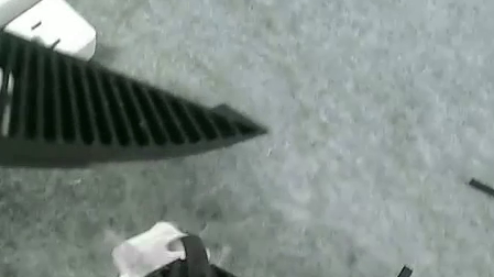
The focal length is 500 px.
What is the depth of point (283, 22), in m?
0.296
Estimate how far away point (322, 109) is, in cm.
28.7
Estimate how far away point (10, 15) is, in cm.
24.0
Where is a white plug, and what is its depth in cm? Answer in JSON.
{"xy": [52, 22], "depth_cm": 23.7}
